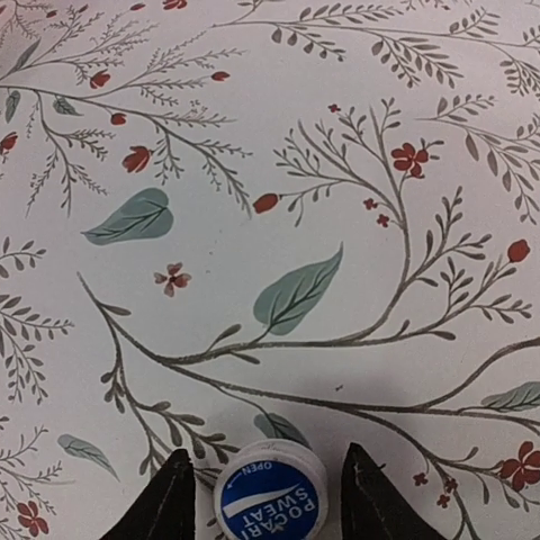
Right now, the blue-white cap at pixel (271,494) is 12 mm from the gripper tips.
